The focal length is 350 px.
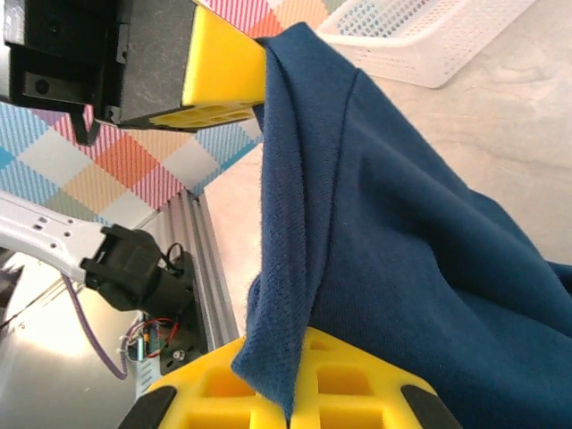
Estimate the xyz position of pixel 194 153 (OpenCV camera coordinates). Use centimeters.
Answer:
(-17.9, -12.8, 71.9)

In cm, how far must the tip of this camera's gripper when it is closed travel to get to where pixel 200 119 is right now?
10.3

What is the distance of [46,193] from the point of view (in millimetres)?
663

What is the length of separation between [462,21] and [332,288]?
0.457 m

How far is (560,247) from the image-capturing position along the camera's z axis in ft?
0.935

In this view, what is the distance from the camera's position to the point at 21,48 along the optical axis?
0.130 meters

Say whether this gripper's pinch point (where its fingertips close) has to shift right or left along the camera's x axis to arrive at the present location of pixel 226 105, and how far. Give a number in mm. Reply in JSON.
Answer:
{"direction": "left", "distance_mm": 23}

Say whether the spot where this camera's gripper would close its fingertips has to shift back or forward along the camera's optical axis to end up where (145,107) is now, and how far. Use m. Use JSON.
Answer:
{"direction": "forward", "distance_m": 0.044}

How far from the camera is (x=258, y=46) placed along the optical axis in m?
0.129

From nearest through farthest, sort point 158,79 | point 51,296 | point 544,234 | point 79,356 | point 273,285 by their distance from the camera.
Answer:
point 273,285 < point 158,79 < point 544,234 < point 79,356 < point 51,296

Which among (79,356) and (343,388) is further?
(79,356)

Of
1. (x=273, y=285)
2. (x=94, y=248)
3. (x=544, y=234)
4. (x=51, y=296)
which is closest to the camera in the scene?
(x=273, y=285)

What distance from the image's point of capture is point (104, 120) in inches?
6.09

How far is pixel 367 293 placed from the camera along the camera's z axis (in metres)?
0.093

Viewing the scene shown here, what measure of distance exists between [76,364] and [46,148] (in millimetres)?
376

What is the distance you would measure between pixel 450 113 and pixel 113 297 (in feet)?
1.559

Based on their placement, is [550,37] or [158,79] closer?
[158,79]

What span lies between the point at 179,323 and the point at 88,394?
7.19 inches

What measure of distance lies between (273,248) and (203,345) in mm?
406

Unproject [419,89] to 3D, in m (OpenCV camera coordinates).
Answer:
(0.203, -0.186, 0.515)

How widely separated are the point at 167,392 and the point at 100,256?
395mm

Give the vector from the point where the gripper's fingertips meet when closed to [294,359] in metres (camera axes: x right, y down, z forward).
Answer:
(0.001, -0.011, -0.035)

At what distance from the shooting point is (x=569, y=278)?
9.53 inches

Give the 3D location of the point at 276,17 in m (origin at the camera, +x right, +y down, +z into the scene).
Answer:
(-0.009, -0.358, 0.630)

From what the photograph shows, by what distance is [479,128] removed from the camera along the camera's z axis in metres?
0.409

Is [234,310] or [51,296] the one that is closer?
[234,310]

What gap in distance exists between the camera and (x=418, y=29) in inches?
24.00
